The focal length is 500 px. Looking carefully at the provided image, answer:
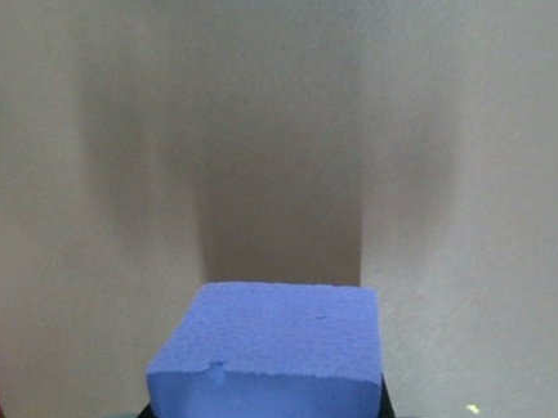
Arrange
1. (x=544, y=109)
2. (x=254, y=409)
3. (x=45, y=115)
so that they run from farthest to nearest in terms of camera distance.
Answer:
(x=45, y=115), (x=544, y=109), (x=254, y=409)

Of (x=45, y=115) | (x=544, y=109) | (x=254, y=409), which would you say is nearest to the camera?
(x=254, y=409)

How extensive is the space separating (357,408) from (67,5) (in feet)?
0.59

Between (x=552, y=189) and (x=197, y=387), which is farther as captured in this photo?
(x=552, y=189)

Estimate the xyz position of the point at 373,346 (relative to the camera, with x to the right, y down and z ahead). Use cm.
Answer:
(2.4, 3.5, 12.6)

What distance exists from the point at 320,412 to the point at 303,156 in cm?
10.5

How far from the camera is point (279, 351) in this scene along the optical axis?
123 mm

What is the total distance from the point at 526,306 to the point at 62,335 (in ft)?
0.65

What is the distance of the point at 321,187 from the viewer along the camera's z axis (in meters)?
0.20

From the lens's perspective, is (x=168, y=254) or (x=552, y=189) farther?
(x=168, y=254)

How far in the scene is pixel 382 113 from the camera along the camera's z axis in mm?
188

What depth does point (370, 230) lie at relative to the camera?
0.20m

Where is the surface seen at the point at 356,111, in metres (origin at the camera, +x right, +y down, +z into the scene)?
(0.030, -0.037, 0.190)

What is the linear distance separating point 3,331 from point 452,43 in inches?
8.89

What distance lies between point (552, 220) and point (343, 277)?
84mm

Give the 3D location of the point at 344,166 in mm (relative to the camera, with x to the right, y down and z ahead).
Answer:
(26, -16, 194)

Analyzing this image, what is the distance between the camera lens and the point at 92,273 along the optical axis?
21.7 centimetres

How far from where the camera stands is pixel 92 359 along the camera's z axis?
0.739 ft

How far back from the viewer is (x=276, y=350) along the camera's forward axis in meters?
0.12

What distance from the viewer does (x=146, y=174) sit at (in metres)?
0.21

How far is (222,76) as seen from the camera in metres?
0.20

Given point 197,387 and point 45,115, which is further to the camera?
point 45,115

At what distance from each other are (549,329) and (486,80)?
0.337 ft
